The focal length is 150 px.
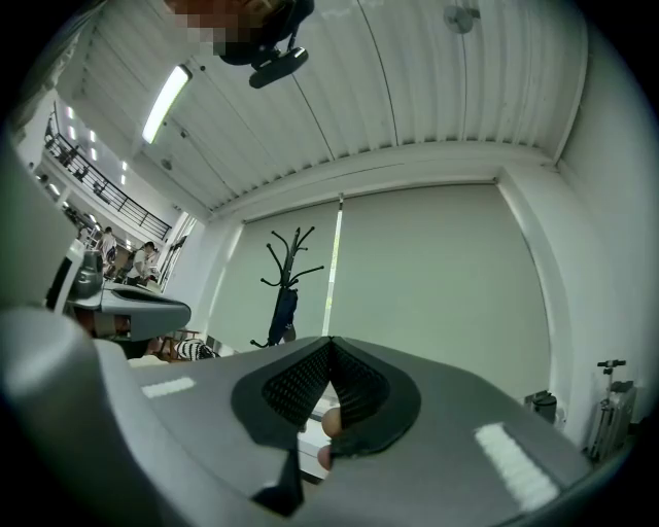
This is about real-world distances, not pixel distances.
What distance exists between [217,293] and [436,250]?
8.371ft

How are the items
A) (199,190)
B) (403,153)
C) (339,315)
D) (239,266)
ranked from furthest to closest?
(199,190)
(239,266)
(403,153)
(339,315)

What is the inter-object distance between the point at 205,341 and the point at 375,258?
2352mm

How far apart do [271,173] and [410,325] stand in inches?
88.26

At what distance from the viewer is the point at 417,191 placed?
1337 millimetres

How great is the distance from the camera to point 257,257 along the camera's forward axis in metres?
1.798

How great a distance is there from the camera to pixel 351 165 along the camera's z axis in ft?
4.763

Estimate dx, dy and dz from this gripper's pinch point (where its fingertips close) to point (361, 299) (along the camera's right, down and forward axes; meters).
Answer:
(0.228, 0.232, 1.008)

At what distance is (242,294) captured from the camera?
1626 millimetres

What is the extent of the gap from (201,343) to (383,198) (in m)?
2.171

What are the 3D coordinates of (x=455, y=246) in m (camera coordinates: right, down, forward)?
(0.936, -0.105, 0.994)

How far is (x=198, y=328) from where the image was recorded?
1.562m

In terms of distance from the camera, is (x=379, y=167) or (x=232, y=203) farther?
(x=232, y=203)

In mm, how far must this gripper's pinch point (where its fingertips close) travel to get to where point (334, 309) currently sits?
1102

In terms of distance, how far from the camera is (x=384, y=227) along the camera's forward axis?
4.288 ft

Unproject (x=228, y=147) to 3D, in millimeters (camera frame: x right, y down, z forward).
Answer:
(-1261, -1371, 1431)

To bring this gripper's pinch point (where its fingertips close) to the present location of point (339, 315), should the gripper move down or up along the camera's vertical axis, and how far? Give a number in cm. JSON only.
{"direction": "down", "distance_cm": 36.0}

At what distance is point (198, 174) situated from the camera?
1778 millimetres

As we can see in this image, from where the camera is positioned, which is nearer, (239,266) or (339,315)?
(339,315)

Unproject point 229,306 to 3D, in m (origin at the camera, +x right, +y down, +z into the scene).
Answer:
(-1.246, 0.556, 1.644)

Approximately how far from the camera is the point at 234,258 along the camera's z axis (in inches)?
79.49

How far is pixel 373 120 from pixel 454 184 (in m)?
0.991

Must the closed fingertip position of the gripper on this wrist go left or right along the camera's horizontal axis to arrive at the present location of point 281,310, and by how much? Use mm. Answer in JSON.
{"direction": "left", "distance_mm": 233}

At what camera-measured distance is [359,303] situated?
1.108 m

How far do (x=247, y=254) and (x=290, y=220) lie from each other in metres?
0.744

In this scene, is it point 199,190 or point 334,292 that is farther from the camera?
point 199,190

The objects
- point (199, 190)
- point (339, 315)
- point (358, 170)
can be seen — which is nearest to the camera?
point (339, 315)
